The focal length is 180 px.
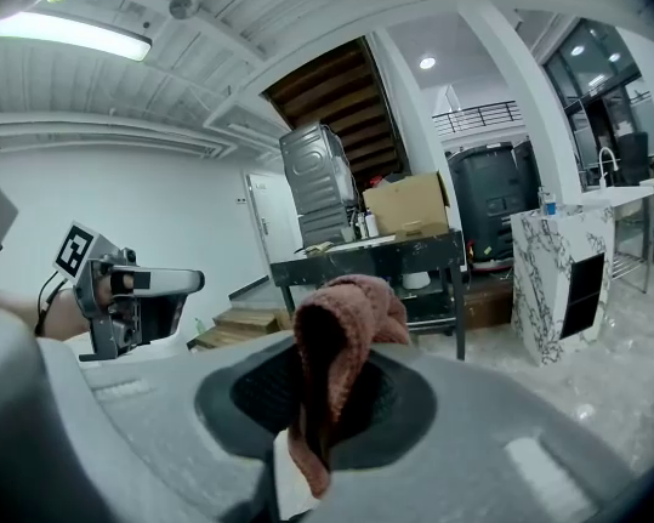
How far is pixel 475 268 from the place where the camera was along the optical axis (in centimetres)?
135.2

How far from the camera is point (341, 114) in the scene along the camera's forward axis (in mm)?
2004

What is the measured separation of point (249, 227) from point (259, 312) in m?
1.603

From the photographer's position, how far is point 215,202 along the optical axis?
242.9 cm

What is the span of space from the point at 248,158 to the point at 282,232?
5.449 feet

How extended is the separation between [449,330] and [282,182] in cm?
405.2

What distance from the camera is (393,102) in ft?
6.257

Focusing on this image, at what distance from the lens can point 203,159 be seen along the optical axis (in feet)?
7.306

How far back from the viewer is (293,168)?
1.653 metres

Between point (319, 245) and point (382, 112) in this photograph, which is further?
point (382, 112)

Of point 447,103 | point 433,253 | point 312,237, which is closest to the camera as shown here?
point 433,253

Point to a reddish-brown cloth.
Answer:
(341, 344)

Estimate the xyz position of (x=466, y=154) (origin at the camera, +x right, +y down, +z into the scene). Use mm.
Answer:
(1142, -825, 1142)

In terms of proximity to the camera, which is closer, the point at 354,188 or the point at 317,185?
the point at 317,185

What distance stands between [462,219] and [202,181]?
3273 millimetres

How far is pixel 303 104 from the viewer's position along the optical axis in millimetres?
1798

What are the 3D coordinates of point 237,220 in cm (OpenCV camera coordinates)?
(-149.6, -67.2, 279.7)

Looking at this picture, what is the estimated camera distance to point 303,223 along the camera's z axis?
5.825ft
